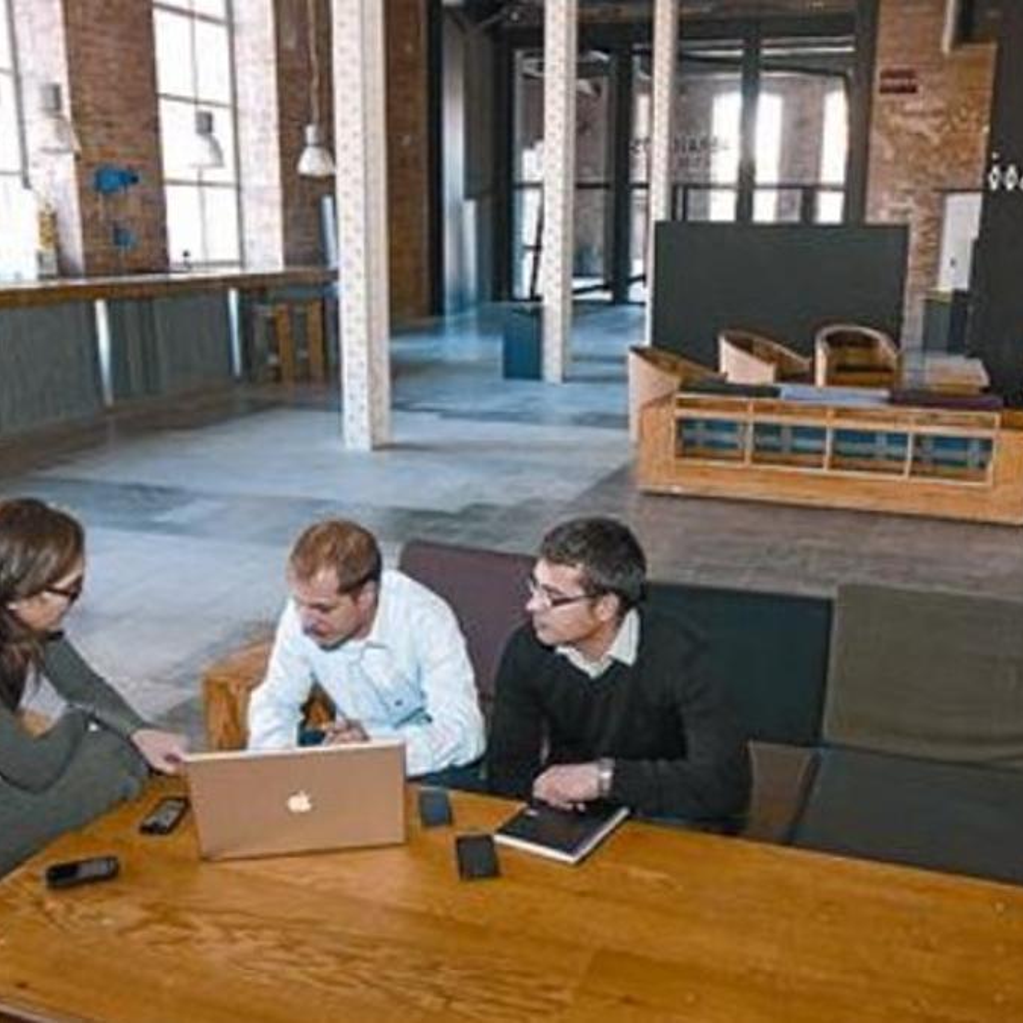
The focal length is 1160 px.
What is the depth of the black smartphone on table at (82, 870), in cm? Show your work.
Opposite edges: (44, 879), (121, 865)
Physical size ≈ 12.0 cm
Apparent size = √((121 − 44)² + (879 − 865)²) = 78 px
Distance = focal length × physical size / apparent size = 1160 × 12.0 / 78 = 178.5 cm
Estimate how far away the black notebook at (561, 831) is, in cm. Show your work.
Opposite edges: (492, 835), (611, 835)
Physical size ≈ 19.5 cm
Apparent size = 611 − 492 = 119 px
Distance = focal length × physical size / apparent size = 1160 × 19.5 / 119 = 190.1 cm
